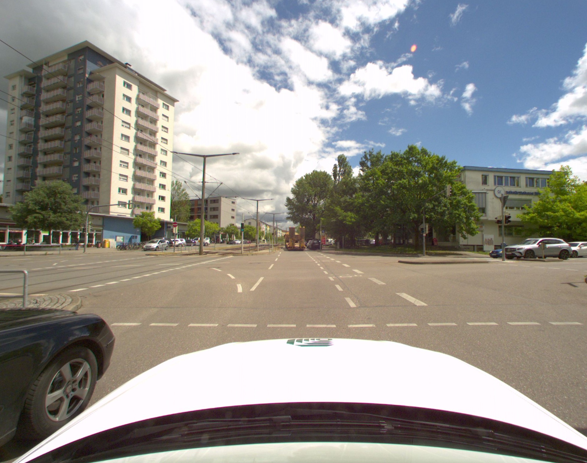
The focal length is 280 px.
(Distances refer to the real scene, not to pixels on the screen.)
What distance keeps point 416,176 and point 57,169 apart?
2758 inches

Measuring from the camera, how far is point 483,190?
110ft

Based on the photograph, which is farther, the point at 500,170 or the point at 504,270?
the point at 500,170

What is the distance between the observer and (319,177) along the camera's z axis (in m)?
77.6

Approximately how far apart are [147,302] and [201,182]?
2222 cm

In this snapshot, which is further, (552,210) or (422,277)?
(552,210)

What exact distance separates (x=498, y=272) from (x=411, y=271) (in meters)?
3.35

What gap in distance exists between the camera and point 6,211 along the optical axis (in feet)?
135

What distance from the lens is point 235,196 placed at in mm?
27625

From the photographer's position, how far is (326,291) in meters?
8.01

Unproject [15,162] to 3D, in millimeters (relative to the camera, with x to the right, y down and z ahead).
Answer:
(-63167, -15420, 66721)

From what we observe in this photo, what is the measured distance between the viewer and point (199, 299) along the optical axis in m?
7.10

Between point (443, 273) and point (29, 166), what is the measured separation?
87.3 metres

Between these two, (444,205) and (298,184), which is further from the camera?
(298,184)

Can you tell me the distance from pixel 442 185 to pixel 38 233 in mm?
56275

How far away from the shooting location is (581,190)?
30.0 m

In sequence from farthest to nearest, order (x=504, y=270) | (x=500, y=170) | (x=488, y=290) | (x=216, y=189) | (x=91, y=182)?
(x=91, y=182) > (x=500, y=170) > (x=216, y=189) > (x=504, y=270) > (x=488, y=290)

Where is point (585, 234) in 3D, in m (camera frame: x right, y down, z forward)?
(32.29, 0.38, 29.53)

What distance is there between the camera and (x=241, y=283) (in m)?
9.42

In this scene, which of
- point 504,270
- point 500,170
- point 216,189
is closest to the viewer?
point 504,270

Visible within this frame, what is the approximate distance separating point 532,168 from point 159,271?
44.0 meters

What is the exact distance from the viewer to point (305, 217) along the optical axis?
7939cm

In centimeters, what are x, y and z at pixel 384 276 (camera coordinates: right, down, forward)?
(353, 172, 1067)
